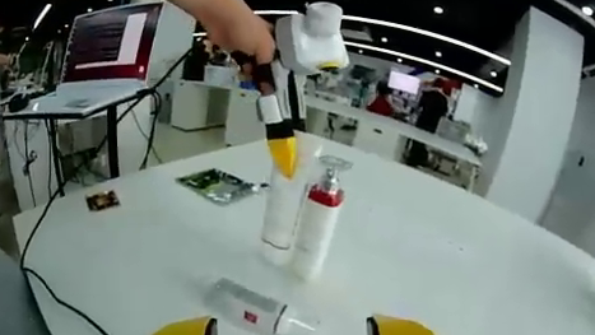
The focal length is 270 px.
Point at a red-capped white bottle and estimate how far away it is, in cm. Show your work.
Location: (325, 195)
Edge pixels: (300, 212), (337, 223)
Apparent size = √((337 - 300)² + (223 - 212)²) = 39 px
True size ≈ 4.5 cm
Depth = focal length × true size / apparent size = 270 × 4.5 / 39 = 31.2 cm
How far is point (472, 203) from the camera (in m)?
0.817
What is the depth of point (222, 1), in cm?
21.1
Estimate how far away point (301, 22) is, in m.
0.233
